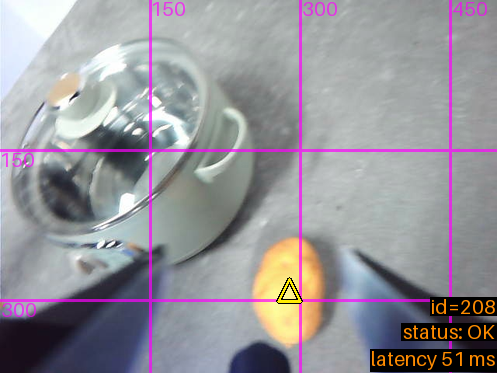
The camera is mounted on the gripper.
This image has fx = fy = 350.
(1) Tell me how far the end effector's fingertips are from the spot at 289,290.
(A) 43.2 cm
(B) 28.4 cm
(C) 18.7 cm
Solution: C
